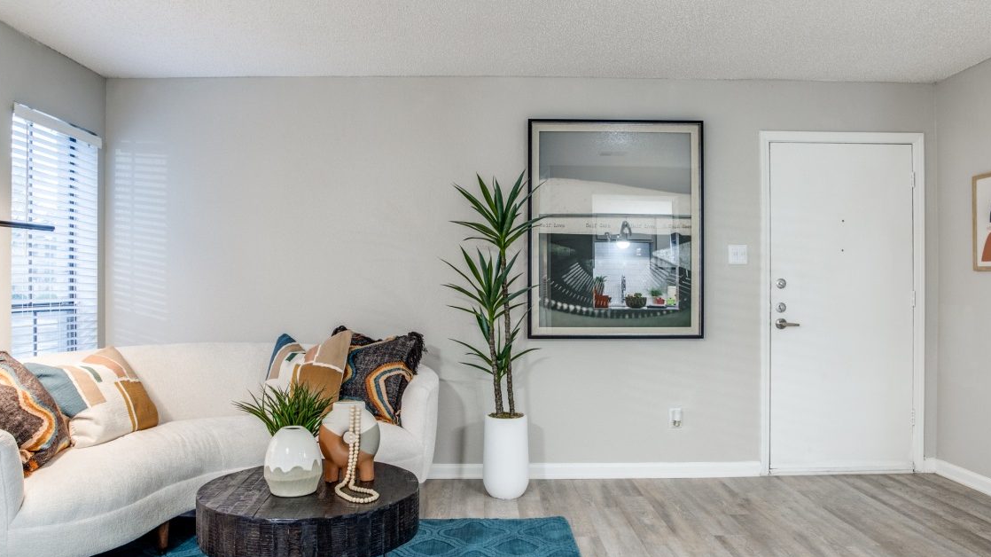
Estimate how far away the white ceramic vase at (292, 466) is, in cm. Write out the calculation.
Opposite edges: (291, 425), (291, 497)
True span ~ 22.5 cm
Span in pixels = 497 - 425 = 72 px
Focal length ~ 650 px
Distance from the camera = focal length * true span / span in pixels = 650 * 22.5 / 72 = 203.1 cm
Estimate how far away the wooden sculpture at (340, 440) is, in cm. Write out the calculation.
Opposite edges: (358, 401), (358, 483)
True span ~ 27.5 cm
Span in pixels = 483 - 401 = 82 px
Distance from the camera = focal length * true span / span in pixels = 650 * 27.5 / 82 = 218.0 cm
